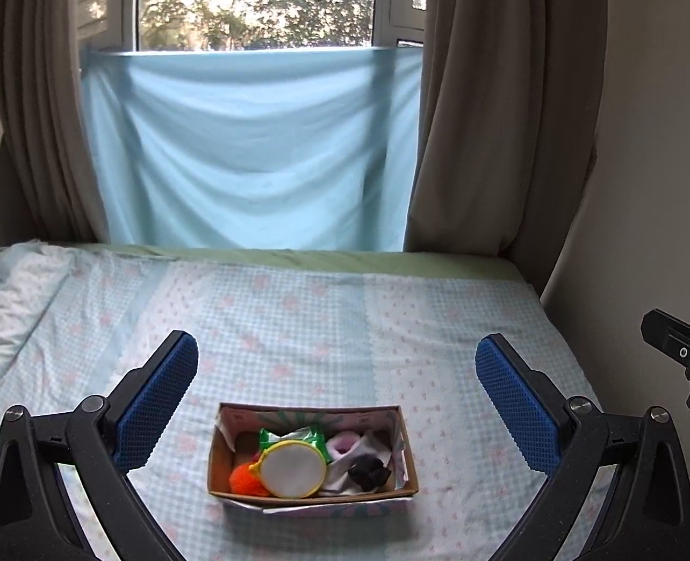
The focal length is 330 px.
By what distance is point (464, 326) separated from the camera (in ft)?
2.666

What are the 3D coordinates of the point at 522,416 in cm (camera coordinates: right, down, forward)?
(5.3, 4.2, 8.4)

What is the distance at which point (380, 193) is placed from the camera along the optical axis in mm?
1156

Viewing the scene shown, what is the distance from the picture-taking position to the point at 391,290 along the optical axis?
0.902 metres

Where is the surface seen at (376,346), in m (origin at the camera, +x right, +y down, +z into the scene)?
(0.074, 0.154, 0.760)

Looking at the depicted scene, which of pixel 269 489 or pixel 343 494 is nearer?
pixel 269 489

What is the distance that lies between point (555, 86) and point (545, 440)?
3.364 ft

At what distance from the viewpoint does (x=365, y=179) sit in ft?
3.678

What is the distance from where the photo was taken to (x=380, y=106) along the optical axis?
37.97 inches

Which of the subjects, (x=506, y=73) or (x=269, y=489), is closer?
(x=269, y=489)

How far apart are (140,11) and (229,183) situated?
79.5cm

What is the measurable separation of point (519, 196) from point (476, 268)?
0.268 metres

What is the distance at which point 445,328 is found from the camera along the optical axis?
806mm

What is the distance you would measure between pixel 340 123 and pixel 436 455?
38.38 inches

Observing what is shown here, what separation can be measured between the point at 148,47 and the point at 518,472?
162.5cm

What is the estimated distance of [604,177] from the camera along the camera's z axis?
28.63 inches

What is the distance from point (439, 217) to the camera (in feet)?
3.222

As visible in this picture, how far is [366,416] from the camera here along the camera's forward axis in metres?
0.549

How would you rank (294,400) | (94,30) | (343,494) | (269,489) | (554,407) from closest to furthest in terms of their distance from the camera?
(554,407), (269,489), (343,494), (294,400), (94,30)

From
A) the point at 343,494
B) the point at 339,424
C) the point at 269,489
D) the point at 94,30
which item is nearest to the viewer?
the point at 269,489

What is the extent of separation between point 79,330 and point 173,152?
0.694m

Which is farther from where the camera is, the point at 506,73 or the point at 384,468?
the point at 506,73

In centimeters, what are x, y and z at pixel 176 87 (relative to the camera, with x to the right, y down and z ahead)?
(-57.0, -63.3, 86.5)
